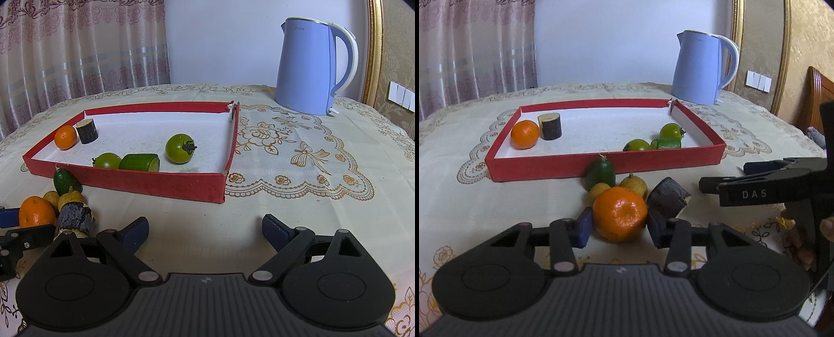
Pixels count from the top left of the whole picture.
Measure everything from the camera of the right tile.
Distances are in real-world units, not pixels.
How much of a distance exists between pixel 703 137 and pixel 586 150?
0.190 meters

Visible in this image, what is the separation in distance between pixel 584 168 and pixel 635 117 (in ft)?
0.668

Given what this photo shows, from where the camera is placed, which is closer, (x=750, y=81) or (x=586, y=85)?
(x=586, y=85)

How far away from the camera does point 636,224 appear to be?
132 mm

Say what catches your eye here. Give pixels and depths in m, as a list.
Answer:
- red tray (549, 167): 0.203 m
- orange (620, 217): 0.131 m

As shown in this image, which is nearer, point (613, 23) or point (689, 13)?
point (689, 13)

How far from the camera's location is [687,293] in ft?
0.152

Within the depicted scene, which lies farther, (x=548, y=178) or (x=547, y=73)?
(x=547, y=73)

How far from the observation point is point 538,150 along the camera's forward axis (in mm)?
260

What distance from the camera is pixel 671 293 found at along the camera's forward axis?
0.154ft

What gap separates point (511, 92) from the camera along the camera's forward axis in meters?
0.553

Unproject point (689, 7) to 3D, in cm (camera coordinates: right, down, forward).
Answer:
(39.5, -90.7, 78.7)

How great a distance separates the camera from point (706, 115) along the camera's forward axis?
1.445 feet

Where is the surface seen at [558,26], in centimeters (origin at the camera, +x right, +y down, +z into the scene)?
(-40.6, -89.1, 97.3)

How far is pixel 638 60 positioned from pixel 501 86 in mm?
857

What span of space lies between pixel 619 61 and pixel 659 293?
1.236 meters

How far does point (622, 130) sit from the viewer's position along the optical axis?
1.080 ft

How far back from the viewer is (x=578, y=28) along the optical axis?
977 mm
